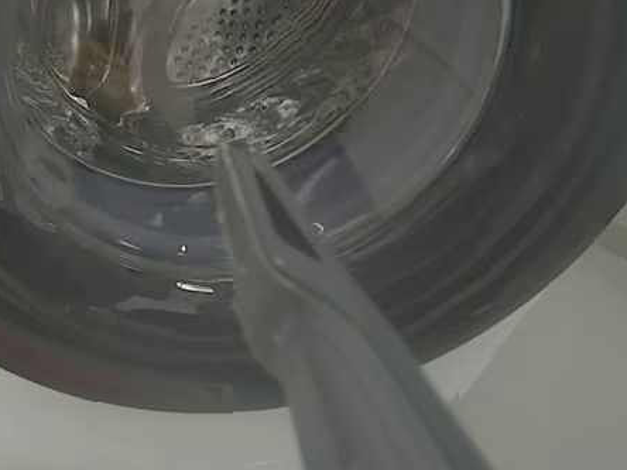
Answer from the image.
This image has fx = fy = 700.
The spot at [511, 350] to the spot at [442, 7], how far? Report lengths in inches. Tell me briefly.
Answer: Close to 34.8 inches.
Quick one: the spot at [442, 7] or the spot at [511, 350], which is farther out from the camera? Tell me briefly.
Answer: Probably the spot at [511, 350].
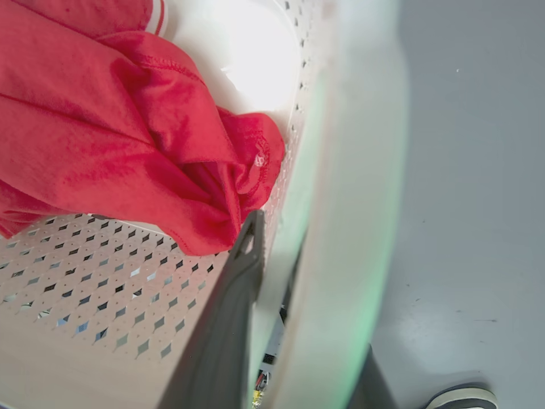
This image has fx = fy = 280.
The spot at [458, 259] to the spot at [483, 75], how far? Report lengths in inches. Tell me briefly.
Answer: Close to 11.5 inches.
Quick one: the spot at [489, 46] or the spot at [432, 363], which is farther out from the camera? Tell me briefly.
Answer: Probably the spot at [432, 363].
